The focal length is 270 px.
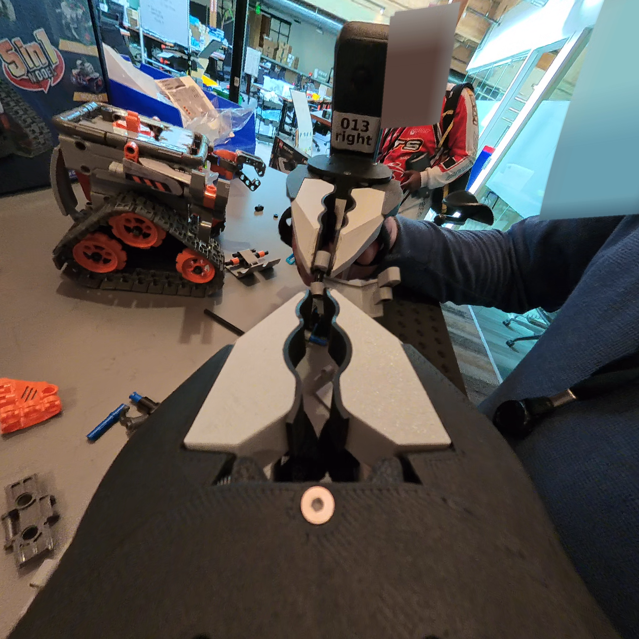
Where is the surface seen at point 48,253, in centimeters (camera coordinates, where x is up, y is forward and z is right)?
(6.1, 24.7, -24.9)

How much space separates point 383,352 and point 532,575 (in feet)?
0.191

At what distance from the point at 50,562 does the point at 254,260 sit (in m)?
0.273

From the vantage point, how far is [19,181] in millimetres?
289

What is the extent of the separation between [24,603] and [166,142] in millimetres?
279

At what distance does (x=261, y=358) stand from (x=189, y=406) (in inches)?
0.98

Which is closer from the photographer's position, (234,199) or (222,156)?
(222,156)

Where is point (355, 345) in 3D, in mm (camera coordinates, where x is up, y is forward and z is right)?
(-9, 94, 13)

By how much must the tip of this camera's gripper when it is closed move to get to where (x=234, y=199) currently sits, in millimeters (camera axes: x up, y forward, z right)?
(188, 302, -143)

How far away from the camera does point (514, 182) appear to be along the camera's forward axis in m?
3.223

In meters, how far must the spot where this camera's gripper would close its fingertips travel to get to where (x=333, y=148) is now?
0.171

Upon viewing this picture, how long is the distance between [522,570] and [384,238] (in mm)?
239

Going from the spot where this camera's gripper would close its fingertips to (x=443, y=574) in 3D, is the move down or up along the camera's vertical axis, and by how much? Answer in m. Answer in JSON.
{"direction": "down", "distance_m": 0.055}

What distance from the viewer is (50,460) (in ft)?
0.476

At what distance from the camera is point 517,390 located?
9.88 inches

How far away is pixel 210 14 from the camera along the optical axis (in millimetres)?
4521

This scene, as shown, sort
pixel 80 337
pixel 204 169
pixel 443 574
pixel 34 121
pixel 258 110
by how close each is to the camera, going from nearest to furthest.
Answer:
1. pixel 443 574
2. pixel 80 337
3. pixel 204 169
4. pixel 34 121
5. pixel 258 110

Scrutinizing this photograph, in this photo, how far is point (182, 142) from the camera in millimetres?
229

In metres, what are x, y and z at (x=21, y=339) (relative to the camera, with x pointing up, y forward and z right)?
(-0.014, 0.185, -0.206)

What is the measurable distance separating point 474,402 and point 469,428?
7.041 feet

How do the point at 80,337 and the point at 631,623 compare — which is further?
the point at 80,337

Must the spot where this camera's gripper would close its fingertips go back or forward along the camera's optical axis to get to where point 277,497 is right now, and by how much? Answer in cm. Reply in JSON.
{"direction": "back", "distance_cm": 10.1}

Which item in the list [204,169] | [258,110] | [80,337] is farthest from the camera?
[258,110]

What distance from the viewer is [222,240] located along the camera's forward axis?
35.3 cm

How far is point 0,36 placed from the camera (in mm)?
237

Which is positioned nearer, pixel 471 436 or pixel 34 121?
pixel 471 436

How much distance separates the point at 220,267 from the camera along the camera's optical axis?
251 mm
